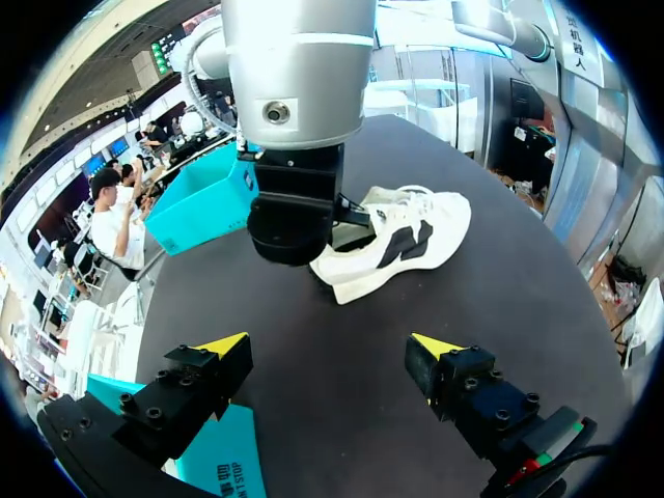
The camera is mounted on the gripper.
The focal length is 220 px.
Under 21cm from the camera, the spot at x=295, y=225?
yep
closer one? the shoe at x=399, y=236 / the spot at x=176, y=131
the shoe at x=399, y=236
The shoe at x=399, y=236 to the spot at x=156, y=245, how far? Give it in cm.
155.4cm
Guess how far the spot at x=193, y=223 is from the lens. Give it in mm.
470mm
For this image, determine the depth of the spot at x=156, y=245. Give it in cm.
115.6cm
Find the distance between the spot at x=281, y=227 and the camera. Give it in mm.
166mm
